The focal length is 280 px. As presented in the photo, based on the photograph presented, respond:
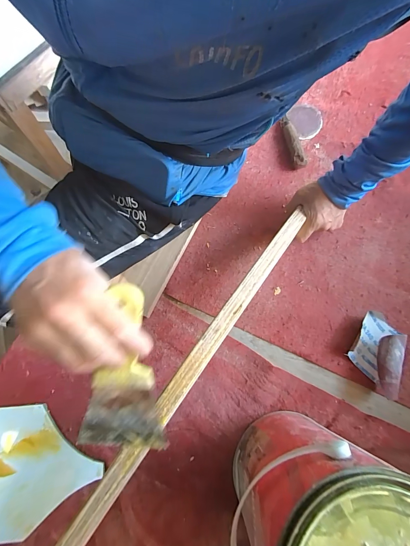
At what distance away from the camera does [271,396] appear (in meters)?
0.470

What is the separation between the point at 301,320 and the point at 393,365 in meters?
0.154

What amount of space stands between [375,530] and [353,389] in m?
0.285

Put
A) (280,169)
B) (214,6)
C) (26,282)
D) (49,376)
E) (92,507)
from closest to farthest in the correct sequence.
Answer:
(214,6), (26,282), (92,507), (49,376), (280,169)

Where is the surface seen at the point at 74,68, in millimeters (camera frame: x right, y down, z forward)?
(-134, -211, 285)

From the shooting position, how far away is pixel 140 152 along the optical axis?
35.4cm

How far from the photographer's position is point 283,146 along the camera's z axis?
60.2cm

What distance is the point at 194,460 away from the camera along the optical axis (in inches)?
17.40

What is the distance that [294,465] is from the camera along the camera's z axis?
274mm

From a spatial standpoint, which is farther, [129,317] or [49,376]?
[49,376]

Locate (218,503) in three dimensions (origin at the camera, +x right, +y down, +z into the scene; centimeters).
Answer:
(2.2, 36.1, 42.8)

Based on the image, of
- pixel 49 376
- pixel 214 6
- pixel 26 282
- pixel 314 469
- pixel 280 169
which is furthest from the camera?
pixel 280 169

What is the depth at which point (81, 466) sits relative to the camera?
1.414 feet

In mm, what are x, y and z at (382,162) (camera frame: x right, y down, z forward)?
(260, -161, 407)

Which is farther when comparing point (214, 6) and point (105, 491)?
point (105, 491)

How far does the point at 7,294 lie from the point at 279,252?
1.167 feet

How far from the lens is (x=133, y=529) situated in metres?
0.409

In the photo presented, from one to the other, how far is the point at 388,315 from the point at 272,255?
0.895 feet

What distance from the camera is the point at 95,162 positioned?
0.390m

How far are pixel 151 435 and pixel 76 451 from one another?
21.2 cm

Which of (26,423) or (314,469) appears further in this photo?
(26,423)

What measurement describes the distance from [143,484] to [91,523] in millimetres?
135

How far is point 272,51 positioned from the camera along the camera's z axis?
6.76 inches
